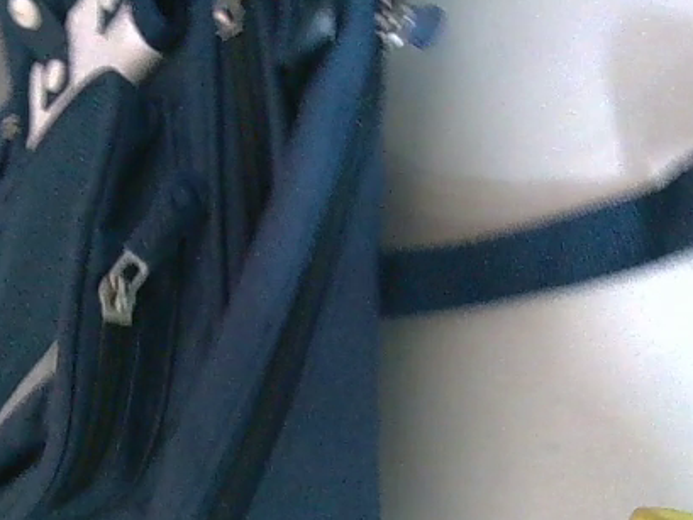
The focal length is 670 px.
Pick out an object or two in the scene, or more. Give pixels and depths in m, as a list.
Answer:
- black strap [600, 236]: 0.207 m

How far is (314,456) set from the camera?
0.589 feet

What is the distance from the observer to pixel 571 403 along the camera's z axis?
20.9 cm

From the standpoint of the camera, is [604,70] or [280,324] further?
[604,70]

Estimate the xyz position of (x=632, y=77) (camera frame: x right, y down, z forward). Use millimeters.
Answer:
(83, -53, 204)

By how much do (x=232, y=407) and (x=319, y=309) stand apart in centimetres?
3.6

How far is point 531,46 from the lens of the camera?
224mm

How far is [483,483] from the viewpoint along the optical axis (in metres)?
0.226

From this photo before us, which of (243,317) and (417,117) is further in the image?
(417,117)

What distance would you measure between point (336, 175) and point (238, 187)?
0.114ft

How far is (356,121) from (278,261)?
4.3 centimetres

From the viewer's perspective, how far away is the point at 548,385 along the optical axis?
21.5 cm

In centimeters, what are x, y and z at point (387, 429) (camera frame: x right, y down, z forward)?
(1.5, 6.4, 25.1)

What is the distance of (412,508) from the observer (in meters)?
0.243

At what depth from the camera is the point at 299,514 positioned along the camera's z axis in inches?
7.00

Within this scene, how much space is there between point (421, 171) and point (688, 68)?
89 mm

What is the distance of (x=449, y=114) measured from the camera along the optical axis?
0.242 meters
